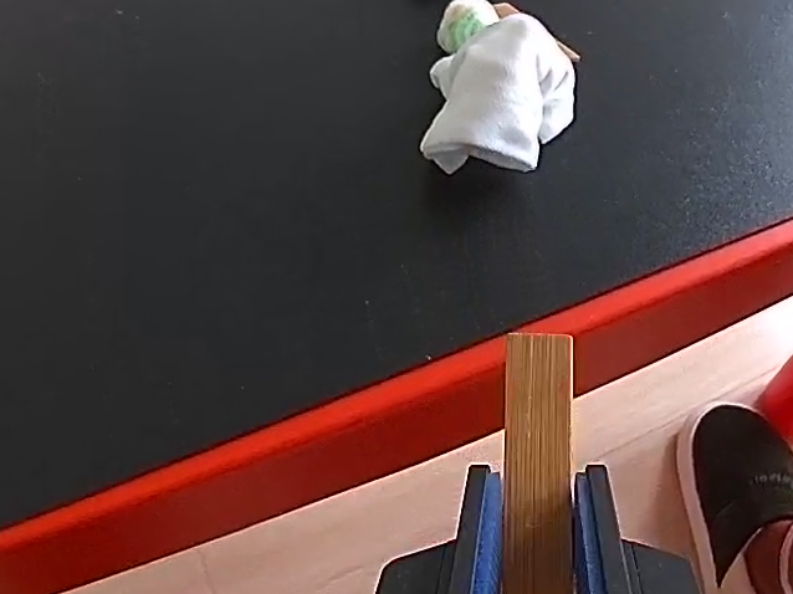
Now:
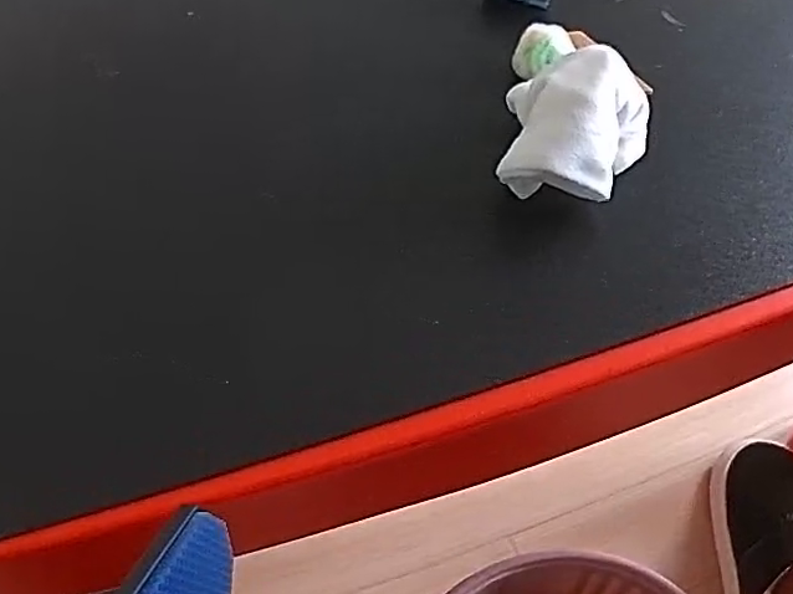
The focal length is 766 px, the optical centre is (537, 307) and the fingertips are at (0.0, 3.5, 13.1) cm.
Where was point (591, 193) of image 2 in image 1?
[516, 163]
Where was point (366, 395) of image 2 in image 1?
[302, 379]
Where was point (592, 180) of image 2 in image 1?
[516, 150]
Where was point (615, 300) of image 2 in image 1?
[549, 267]
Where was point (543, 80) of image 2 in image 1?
[464, 52]
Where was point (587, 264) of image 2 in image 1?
[518, 233]
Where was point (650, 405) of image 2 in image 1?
[594, 371]
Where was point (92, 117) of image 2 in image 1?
[29, 123]
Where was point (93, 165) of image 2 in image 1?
[32, 171]
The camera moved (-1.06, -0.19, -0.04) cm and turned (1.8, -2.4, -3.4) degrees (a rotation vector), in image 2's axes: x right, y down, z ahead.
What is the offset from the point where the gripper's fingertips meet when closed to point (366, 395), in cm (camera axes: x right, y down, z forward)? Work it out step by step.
In image 1: (302, 379)
Lens distortion: too large to triangulate
Depth by eye ≈ 21.5 cm
Right of the camera = (x − centre x) × depth ÷ focal length = (366 − 537) × 21.5 ÷ 766 = -4.8 cm
Down from the camera = (y − centre y) × depth ÷ focal length = (395 − 307) × 21.5 ÷ 766 = 2.5 cm
From the fingertips = (right, down, depth) − fingertips = (-4.8, 2.5, 21.5) − (0.0, 3.5, 13.1) = (-4.8, -1.0, 8.4) cm
Between the fingers? no
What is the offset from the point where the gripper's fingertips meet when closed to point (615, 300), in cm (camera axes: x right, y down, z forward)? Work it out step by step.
In image 1: (549, 267)
Lens distortion: small
Corrected for the turn = (549, 267) rotated by (-1.8, 2.4, 3.4) degrees = (583, 293)
Shift in x = 583 − 615 = -32 px
Pixels from centre = 583 − 537 = 46 px
Depth = (focal length × move right − pixels from centre × move ahead) ÷ shift = (766 × (-1.06) − 46 × (-0.04)) ÷ (-32) = (-811.96 − (-1.84)) ÷ (-32) = -810.12 ÷ (-32) = 25.3 cm
Right of the camera = (x − centre x) × depth ÷ focal length = (615 − 537) × 25.3 ÷ 766 = 2.6 cm
Down from the camera = (y − centre y) × depth ÷ focal length = (300 − 307) × 25.3 ÷ 766 = -0.2 cm
From the fingertips = (right, down, depth) − fingertips = (2.6, -0.2, 25.3) − (0.0, 3.5, 13.1) = (2.6, -3.7, 12.2) cm
Between the fingers? no
